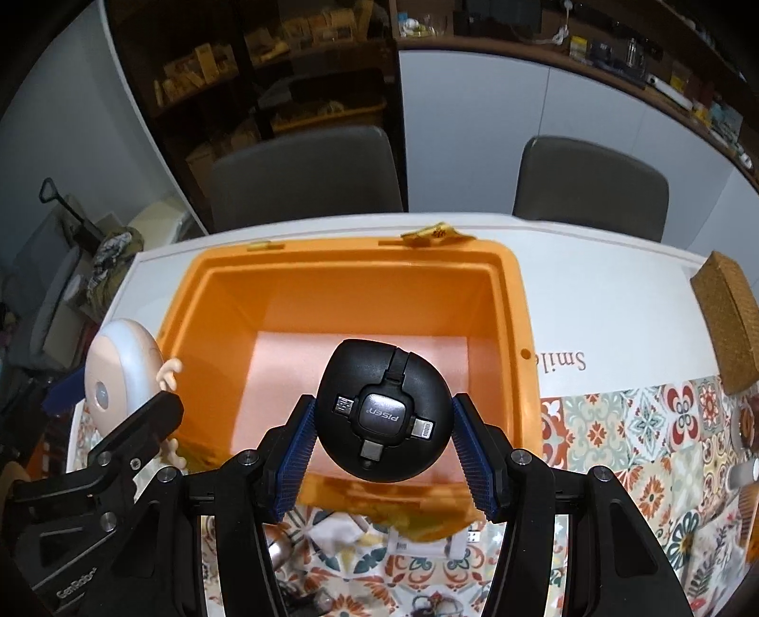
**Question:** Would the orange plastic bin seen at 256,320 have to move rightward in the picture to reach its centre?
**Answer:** yes

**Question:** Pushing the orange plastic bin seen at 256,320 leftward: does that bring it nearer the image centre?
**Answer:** no

